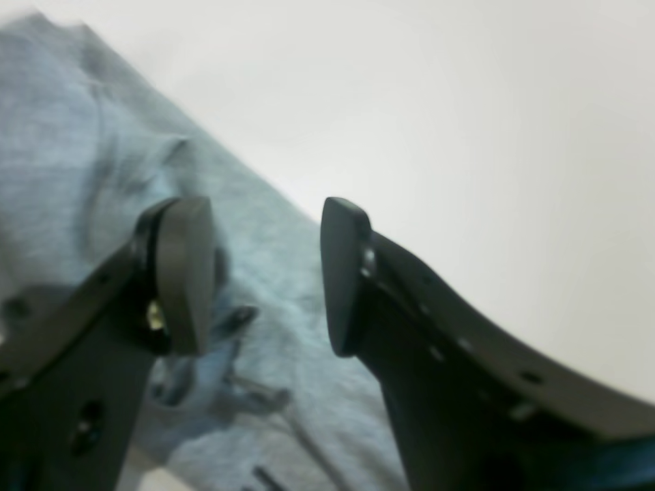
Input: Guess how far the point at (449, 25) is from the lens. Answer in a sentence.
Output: From where the picture was taken, the point at (449, 25) is about 295 mm away.
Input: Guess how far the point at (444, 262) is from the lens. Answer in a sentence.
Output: From where the picture was taken, the point at (444, 262) is about 285 mm away.
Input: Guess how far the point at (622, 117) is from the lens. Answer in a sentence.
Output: From where the picture was taken, the point at (622, 117) is about 373 mm away.
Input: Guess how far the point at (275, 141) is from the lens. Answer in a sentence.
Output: From where the picture was taken, the point at (275, 141) is about 235 mm away.
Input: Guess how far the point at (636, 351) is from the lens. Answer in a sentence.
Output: From where the picture was taken, the point at (636, 351) is about 366 mm away.
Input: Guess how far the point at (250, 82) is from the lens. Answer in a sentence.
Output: From where the picture was taken, the point at (250, 82) is about 229 mm away.
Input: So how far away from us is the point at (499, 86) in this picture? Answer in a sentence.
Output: The distance between the camera and the point at (499, 86) comes out to 313 mm.
